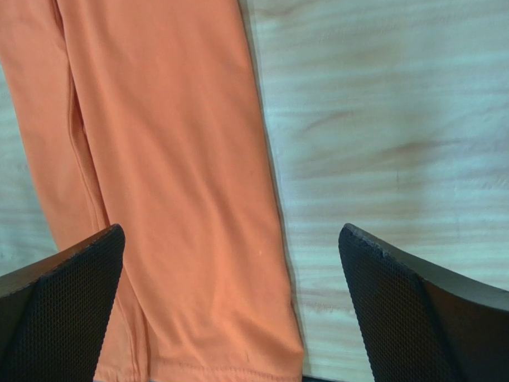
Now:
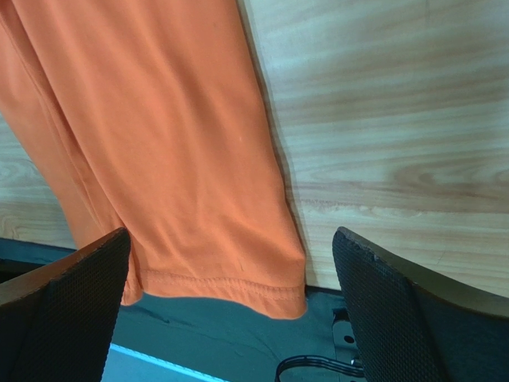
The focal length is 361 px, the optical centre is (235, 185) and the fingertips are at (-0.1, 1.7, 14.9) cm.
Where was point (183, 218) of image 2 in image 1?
[199, 312]
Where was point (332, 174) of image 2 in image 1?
[329, 284]
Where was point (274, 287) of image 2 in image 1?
[277, 377]
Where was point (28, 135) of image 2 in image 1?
[63, 229]
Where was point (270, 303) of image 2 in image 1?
out of view
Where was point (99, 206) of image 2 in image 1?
[123, 296]
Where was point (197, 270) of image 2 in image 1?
[205, 359]
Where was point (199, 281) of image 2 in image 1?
[206, 370]
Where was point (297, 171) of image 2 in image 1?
[301, 280]
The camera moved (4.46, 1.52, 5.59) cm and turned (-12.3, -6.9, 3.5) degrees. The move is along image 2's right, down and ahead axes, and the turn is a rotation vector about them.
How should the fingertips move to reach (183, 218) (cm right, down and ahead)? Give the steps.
In image 1: (199, 312)
Lens distortion: small
Without the rotation = (199, 312) rotated by (12.3, 6.9, -3.5) degrees = (249, 230)
Disparity in x = 249 − 183 = 66 px
Pixels from centre = 249 − 235 = 14 px
Depth = (focal length × move right − pixels from centre × move ahead) ÷ disparity = (361 × 4.46 − 14 × 5.59) ÷ 66 = (1610.06 − 78.26) ÷ 66 = 1531.8 ÷ 66 = 23.2 cm
Right of the camera = (x − centre x) × depth ÷ focal length = (183 − 235) × 23.2 ÷ 361 = -3.3 cm
Down from the camera = (y − centre y) × depth ÷ focal length = (218 − 185) × 23.2 ÷ 361 = 2.1 cm
From the fingertips = (right, down, depth) − fingertips = (-3.3, 2.1, 23.2) − (-0.1, 1.7, 14.9) = (-3.2, 0.4, 8.3) cm
Between the fingers? no
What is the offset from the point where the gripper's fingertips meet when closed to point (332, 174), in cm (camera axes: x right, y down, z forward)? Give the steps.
In image 1: (329, 284)
Lens distortion: small
Without the rotation = (329, 284) rotated by (12.3, 6.9, -3.5) degrees = (377, 199)
Disparity in x = 377 − 332 = 45 px
Pixels from centre = 377 − 235 = 142 px
Depth = (focal length × move right − pixels from centre × move ahead) ÷ disparity = (361 × 4.46 − 142 × 5.59) ÷ 45 = (1610.06 − 793.78) ÷ 45 = 816.28 ÷ 45 = 18.1 cm
Right of the camera = (x − centre x) × depth ÷ focal length = (332 − 235) × 18.1 ÷ 361 = 4.9 cm
Down from the camera = (y − centre y) × depth ÷ focal length = (174 − 185) × 18.1 ÷ 361 = -0.6 cm
From the fingertips = (right, down, depth) − fingertips = (4.9, -0.6, 18.1) − (-0.1, 1.7, 14.9) = (5.0, -2.3, 3.2) cm
Between the fingers? no
